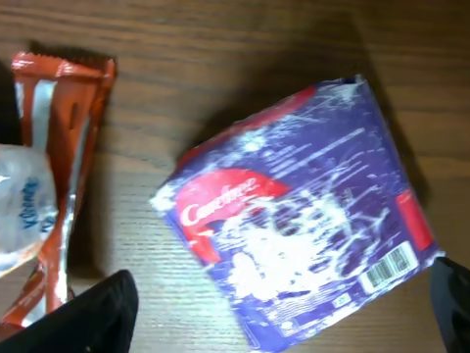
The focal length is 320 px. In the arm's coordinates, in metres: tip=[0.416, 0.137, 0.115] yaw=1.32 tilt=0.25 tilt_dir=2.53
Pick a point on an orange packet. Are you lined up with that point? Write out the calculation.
Orange packet: pixel (63, 87)
Spot straight below the gripper: (263, 221)
Error right in the image ≈ -0.108 m
Error up in the image ≈ 0.065 m
Image right, in the arm's axes = (cos(yaw), sin(yaw)) = (cos(1.32), sin(1.32)) = (0.248, 0.969)
Image up, in the arm's axes = (-sin(yaw), cos(yaw)) = (-0.969, 0.248)
Move = error right × image right + error up × image up = -0.108 × (0.248, 0.969) + 0.065 × (-0.969, 0.248) = (-0.090, -0.089) m
Target = tip + move = (0.416, 0.137) + (-0.090, -0.089) = (0.326, 0.048) m
Length of the move = √((-0.090)² + (-0.089)²) = 0.127 m
Lined up (within 0.02 m)? 0.127 ≥ 0.02, so no
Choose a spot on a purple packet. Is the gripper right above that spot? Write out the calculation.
Purple packet: pixel (287, 201)
Spot straight below the gripper: (263, 221)
Error right in the image ≈ 0.012 m
Error up in the image ≈ 0.010 m
Image right, in the arm's axes = (cos(yaw), sin(yaw)) = (cos(1.32), sin(1.32)) = (0.248, 0.969)
Image up, in the arm's axes = (-sin(yaw), cos(yaw)) = (-0.969, 0.248)
Move = error right × image right + error up × image up = 0.012 × (0.248, 0.969) + 0.010 × (-0.969, 0.248) = (-0.007, 0.014) m
Target = tip + move = (0.416, 0.137) + (-0.007, 0.014) = (0.409, 0.151) m
Length of the move = √((-0.007)² + 0.014²) = 0.016 m
Lined up (within 0.02 m)? 0.016 < 0.02, so yes
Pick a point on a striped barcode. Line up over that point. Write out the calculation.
Striped barcode: pixel (399, 261)
Spot straight below the gripper: (263, 221)
Error right in the image ≈ 0.073 m
Error up in the image ≈ -0.025 m
Image right, in the arm's axes = (cos(yaw), sin(yaw)) = (cos(1.32), sin(1.32)) = (0.248, 0.969)
Image up, in the arm's axes = (-sin(yaw), cos(yaw)) = (-0.969, 0.248)
Move = error right × image right + error up × image up = 0.073 × (0.248, 0.969) + (-0.025) × (-0.969, 0.248) = (0.042, 0.065) m
Target = tip + move = (0.416, 0.137) + (0.042, 0.065) = (0.458, 0.202) m
Length of the move = √(0.042² + 0.065²) = 0.077 m
Lined up before moving (within 0.02 m)? 0.077 ≥ 0.02, so no
